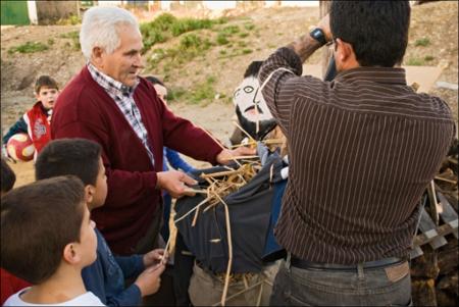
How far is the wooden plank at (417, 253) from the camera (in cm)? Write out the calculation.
Edges: (410, 257), (423, 251)
Real size ≈ 11.0 cm
Apparent size = sqrt((423 - 410)^2 + (257 - 251)^2) = 14 px
Focal length ≈ 540 px
Depth = focal length * real size / apparent size = 540 * 11.0 / 14 = 424.3 cm
